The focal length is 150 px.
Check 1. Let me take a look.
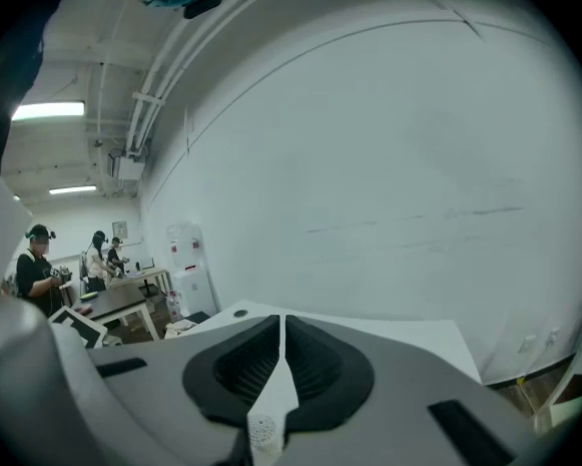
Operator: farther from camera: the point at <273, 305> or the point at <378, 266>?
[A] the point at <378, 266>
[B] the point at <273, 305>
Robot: B
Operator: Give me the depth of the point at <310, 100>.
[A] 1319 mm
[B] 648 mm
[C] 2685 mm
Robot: B
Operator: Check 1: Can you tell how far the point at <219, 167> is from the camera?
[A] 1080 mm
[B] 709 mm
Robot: A
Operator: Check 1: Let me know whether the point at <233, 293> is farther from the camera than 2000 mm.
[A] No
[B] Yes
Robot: A
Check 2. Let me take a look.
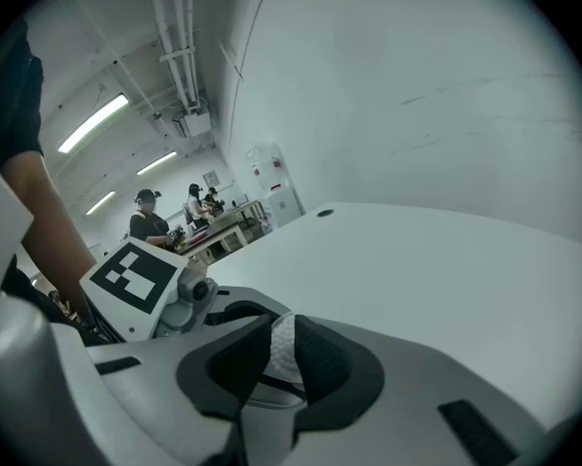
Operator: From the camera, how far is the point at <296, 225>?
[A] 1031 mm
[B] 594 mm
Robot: B
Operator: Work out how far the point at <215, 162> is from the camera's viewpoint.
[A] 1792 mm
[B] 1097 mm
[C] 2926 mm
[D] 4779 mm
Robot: D
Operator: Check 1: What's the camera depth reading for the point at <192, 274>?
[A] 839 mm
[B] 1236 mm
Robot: B
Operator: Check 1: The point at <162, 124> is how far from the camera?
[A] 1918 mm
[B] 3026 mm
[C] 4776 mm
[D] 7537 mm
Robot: A
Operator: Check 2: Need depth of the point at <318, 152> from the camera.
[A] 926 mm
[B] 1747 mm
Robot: A
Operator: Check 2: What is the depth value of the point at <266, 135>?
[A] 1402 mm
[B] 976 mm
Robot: A
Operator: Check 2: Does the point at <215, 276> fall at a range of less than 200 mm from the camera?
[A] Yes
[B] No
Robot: B
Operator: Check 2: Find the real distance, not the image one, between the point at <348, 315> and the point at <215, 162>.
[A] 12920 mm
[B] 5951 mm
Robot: B
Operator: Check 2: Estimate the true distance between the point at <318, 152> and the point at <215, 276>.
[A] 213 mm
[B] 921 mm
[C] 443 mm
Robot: B
